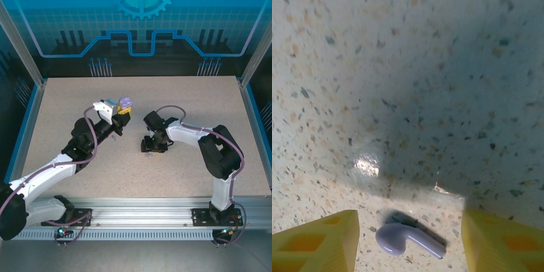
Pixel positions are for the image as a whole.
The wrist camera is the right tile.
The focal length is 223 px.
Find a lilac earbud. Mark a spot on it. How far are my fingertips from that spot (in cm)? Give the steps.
Where the fingertips would meet: at (409, 220), depth: about 9.3 cm
Lilac earbud: at (391, 237), depth: about 10.2 cm
Ahead = object depth - fingertip depth = 10.2 - 9.3 = 0.9 cm
Right of the fingertips: about -0.8 cm
Down from the fingertips: about 1.1 cm
Straight-line distance = sqrt(ahead^2 + right^2 + down^2) = sqrt(0.9^2 + (-0.8)^2 + 1.1^2) = 1.6 cm
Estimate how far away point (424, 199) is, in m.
0.098
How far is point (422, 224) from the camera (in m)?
0.103
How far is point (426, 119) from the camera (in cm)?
8.5
